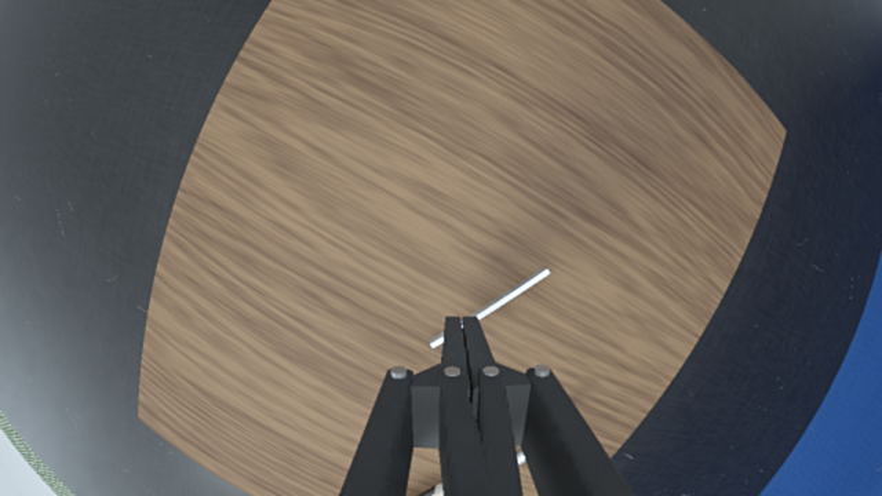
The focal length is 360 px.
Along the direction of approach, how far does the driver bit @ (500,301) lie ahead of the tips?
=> 0.018 metres
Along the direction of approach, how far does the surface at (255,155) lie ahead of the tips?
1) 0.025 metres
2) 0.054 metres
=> 1
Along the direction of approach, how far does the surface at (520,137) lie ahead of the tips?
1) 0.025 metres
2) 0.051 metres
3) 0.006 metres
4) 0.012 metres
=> 1
